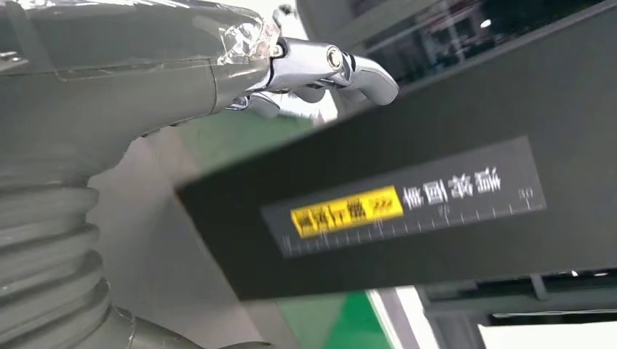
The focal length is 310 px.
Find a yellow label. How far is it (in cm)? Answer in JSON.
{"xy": [371, 206], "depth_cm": 21.1}
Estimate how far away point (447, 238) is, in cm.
19.8
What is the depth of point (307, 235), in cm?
24.1
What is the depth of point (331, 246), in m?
0.24
